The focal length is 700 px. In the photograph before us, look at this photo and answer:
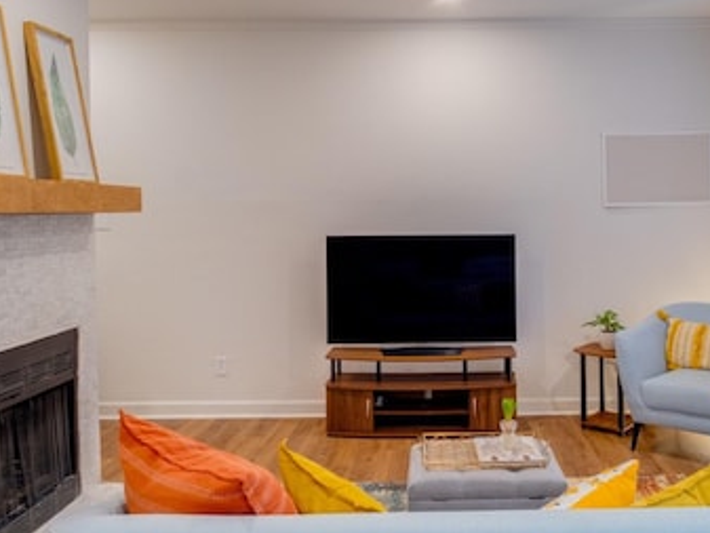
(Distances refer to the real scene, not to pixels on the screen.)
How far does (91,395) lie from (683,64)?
13.6 ft

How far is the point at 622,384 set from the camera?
12.9 ft

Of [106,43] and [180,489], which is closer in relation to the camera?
[180,489]

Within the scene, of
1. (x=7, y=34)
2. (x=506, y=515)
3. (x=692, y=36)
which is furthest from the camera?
(x=692, y=36)

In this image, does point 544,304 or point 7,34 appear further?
point 544,304

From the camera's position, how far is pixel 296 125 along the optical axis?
485 centimetres

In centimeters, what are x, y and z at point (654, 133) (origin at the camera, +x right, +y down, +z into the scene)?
(207, -92, 455)

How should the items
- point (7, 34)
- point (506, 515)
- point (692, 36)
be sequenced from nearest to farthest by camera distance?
1. point (506, 515)
2. point (7, 34)
3. point (692, 36)

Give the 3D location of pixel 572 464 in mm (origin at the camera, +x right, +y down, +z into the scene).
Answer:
(1211, 1102, 3766)

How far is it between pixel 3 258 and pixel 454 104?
9.42ft

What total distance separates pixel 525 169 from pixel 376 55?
4.23ft

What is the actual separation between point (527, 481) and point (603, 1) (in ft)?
9.90

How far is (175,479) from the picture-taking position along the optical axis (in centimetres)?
165

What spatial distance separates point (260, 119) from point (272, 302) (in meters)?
1.26

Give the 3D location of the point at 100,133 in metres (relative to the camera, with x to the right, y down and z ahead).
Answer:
(-1.70, -0.91, 5.04)

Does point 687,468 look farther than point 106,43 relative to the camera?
No

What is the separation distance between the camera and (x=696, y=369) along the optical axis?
3.88 m

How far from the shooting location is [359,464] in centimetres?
398

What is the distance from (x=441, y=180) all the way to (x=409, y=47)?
36.7 inches

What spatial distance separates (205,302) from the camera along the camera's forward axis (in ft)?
16.4

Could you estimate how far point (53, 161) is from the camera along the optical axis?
10.9 feet

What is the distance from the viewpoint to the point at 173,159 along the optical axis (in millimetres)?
4977

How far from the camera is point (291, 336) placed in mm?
4925
